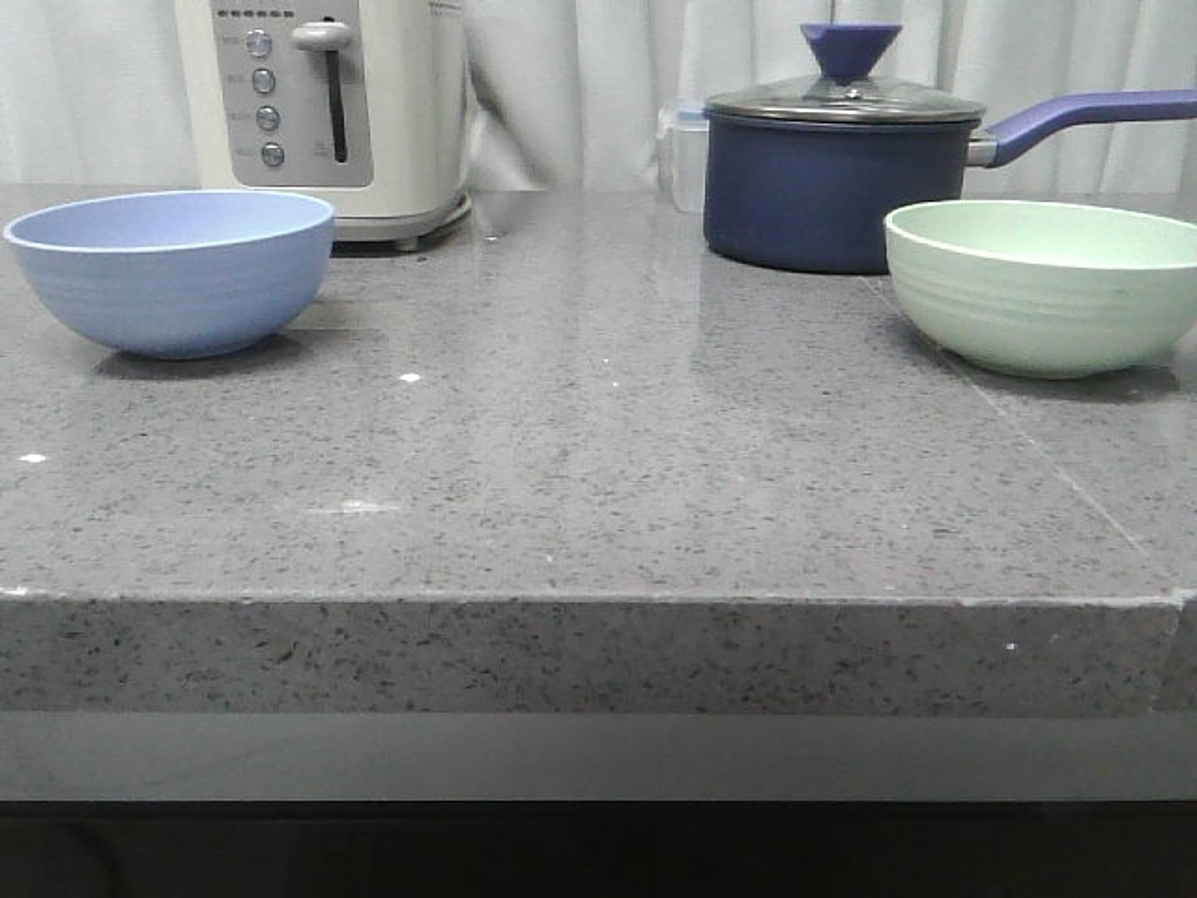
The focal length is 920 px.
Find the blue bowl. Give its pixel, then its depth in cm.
(146, 274), 35.6 cm
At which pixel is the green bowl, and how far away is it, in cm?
(1046, 290), 34.1 cm
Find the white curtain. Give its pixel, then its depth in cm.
(562, 94), 83.8 cm
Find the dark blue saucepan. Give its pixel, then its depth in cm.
(810, 176), 52.5 cm
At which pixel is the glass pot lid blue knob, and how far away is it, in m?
(850, 53), 0.553 m
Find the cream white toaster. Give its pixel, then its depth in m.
(358, 107), 0.544 m
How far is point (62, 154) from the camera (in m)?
0.823
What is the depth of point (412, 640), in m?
0.248
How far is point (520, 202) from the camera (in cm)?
88.3
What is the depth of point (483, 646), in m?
0.250
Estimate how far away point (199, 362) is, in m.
0.407
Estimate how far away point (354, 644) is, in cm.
24.9
